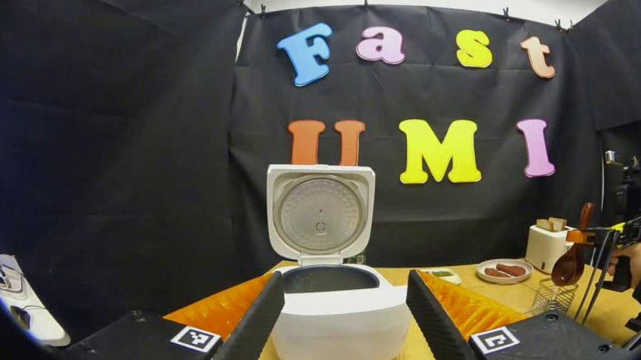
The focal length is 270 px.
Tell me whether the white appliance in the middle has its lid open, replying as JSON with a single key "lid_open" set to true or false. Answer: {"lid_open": true}
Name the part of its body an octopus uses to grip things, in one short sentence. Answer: An octopus grips things with the suckers on its arms.
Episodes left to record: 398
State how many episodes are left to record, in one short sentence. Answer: There are 398 episodes left to record.
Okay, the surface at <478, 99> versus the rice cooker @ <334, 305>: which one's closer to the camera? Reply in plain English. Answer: The rice cooker @ <334, 305> is the nearer one.
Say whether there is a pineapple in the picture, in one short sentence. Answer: No, there is no pineapple in the picture.
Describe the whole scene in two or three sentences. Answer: A white rice cooker stands in front of a gripper with orange fingers, on a light wooden table. Behind it is a black cloth backdrop with colourful letters on it, and to the right are a plate of food, a white toaster and some utensils.
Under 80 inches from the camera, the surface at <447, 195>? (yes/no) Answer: yes
